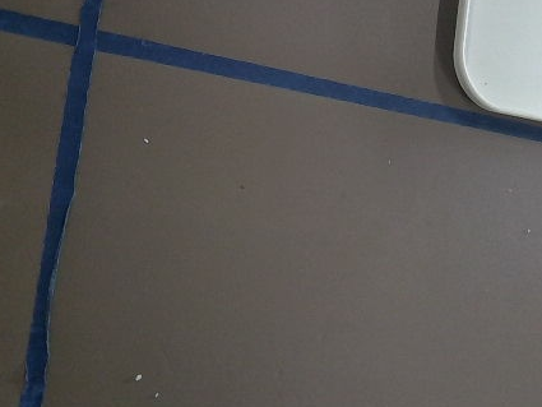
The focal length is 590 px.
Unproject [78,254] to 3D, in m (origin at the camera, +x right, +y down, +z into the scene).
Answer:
(-0.090, 0.024, 0.287)

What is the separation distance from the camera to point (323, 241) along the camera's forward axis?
327 mm

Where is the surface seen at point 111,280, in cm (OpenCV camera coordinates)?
(-7.6, 3.6, 29.2)

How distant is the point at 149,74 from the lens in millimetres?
292

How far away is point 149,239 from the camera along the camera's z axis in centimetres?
29.7

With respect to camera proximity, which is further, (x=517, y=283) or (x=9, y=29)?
(x=517, y=283)

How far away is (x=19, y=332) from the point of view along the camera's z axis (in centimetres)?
28.1

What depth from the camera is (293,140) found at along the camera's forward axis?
0.318 m

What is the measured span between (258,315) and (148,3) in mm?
167

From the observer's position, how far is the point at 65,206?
28.3cm

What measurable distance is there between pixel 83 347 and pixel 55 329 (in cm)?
1.5

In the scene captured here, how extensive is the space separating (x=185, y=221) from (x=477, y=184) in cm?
18.0

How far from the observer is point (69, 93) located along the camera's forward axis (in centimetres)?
28.1

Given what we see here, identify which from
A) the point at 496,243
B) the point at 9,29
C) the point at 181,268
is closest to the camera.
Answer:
the point at 9,29

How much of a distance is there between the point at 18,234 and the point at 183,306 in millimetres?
84

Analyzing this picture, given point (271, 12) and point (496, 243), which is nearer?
point (271, 12)

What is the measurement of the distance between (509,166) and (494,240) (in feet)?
0.157

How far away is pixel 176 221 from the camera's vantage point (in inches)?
11.83

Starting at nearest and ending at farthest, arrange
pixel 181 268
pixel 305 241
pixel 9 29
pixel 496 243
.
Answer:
pixel 9 29, pixel 181 268, pixel 305 241, pixel 496 243

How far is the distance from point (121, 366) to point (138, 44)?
156 millimetres

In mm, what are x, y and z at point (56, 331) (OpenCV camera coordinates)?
(-98, 59, 286)

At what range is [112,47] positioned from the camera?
0.936 ft
